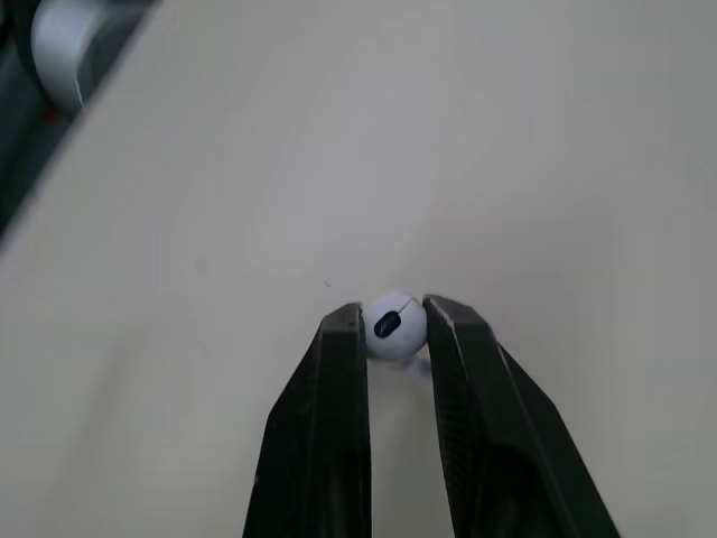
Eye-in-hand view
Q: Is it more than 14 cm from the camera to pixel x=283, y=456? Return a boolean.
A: False
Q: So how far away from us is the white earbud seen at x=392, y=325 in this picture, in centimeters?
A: Roughly 9.2 cm.
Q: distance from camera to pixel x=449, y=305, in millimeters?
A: Roughly 90 mm.
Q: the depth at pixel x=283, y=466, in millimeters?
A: Roughly 61 mm.
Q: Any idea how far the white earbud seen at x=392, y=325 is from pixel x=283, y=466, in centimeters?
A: Roughly 3.9 cm.
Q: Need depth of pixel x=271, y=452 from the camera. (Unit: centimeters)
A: Roughly 6.3 cm.
